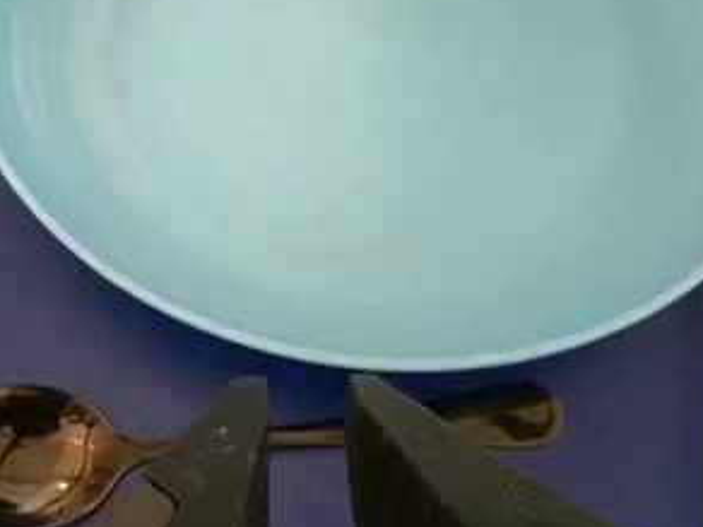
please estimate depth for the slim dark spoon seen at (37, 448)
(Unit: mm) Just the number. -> 186
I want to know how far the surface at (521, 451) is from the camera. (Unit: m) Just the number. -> 0.217
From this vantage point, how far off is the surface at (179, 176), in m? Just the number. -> 0.235
